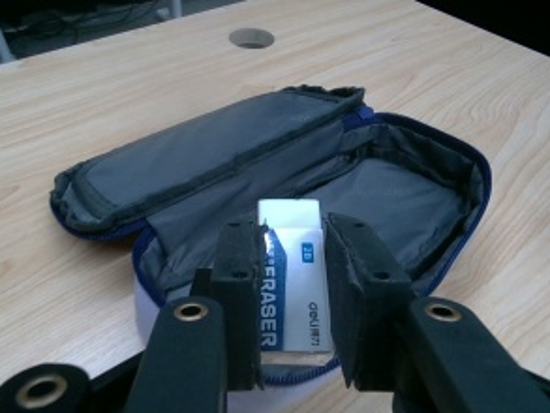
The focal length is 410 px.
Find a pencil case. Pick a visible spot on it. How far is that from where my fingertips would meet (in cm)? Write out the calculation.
Where the fingertips would meet: pixel (286, 252), depth ≈ 11.4 cm
Pencil case: pixel (297, 143), depth ≈ 26.3 cm
Ahead = object depth - fingertip depth = 26.3 - 11.4 = 14.9 cm
Right of the fingertips ≈ 2.0 cm
Down from the fingertips ≈ -6.0 cm
Distance = √(ahead² + right² + down²) = √(14.9² + 2.0² + (-6.0)²) = 16.2 cm
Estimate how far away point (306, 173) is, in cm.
27.8
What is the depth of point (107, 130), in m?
0.325
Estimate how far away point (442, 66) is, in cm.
42.0
